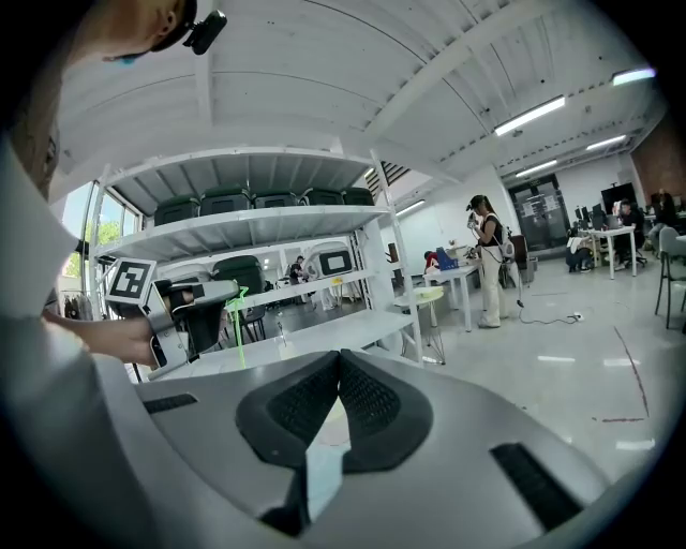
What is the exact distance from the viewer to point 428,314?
252.9 cm

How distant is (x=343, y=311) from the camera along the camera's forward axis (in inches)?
131.09

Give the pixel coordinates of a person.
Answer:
[488,257]

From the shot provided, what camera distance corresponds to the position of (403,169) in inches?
148.62

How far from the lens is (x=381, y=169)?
120.1cm

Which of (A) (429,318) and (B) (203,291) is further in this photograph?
(A) (429,318)

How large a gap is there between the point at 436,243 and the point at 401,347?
3924 millimetres

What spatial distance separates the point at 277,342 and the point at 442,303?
2.961m

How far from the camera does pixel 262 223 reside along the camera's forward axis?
0.880 metres

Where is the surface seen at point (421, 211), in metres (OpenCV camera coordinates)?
(2.436, -1.871, 4.640)

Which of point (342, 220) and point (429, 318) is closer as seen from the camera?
point (342, 220)

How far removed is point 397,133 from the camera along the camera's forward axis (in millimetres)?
2021

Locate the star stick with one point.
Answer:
(238, 321)

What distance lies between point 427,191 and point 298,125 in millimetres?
4066

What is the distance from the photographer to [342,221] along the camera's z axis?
1264mm

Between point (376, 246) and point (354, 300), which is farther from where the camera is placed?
point (354, 300)

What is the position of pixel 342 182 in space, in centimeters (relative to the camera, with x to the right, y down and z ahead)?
(-1.7, -85.2, 144.5)

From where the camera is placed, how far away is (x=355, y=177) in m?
1.389

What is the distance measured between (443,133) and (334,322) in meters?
3.371
